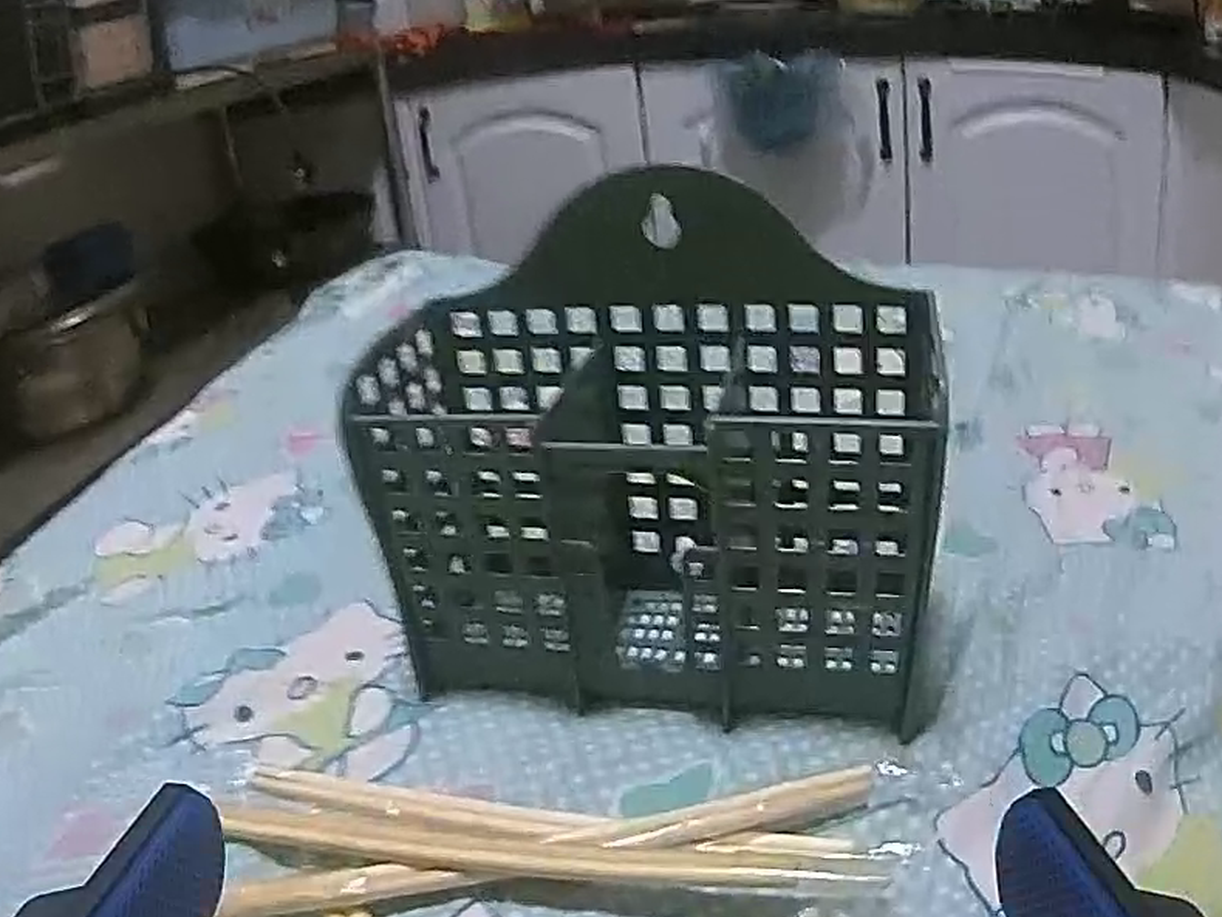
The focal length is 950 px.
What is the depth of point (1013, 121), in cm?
122.5
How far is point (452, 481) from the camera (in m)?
0.284
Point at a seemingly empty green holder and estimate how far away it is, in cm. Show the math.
Pixel: (653, 509)
Opposite edges: (619, 706), (667, 165)
Size in pixels = √((667 − 619)² + (706 − 165)²) = 543 px
Actual size ≈ 17.8 cm
Depth = focal length × actual size / size in pixels = 950 × 17.8 / 543 = 31.1 cm
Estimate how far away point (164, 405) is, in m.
1.044
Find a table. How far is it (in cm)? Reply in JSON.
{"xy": [1163, 602], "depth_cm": 31.5}
